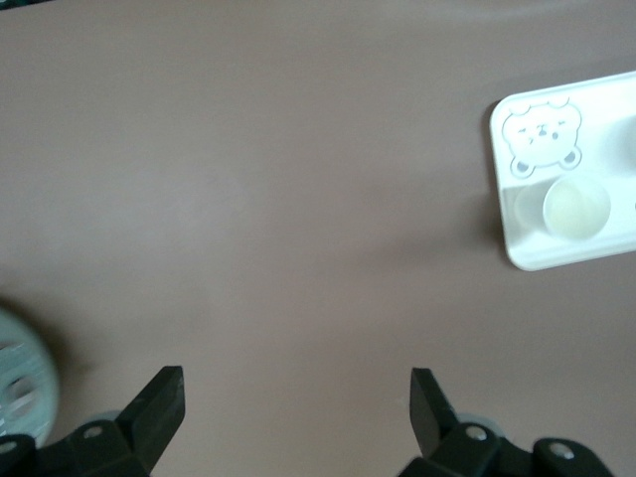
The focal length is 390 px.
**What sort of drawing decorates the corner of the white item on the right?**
It has a simple line drawing of a cartoon animal that looks like a bear.

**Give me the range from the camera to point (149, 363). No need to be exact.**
It's about 51 centimetres away.

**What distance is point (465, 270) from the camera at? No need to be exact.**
51 centimetres from the camera.

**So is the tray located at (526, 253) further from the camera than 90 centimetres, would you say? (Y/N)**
N

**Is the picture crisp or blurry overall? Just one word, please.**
Blurry

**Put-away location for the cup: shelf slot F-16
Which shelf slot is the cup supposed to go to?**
Slot F-16

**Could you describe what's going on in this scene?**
Two black gripper fingers reach in from the bottom of the view over a plain, greyish-brown surface. A white tray with a cup on it sits at the right, partly cut off by the edge. At the lower left, part of a round, pale green object is visible.

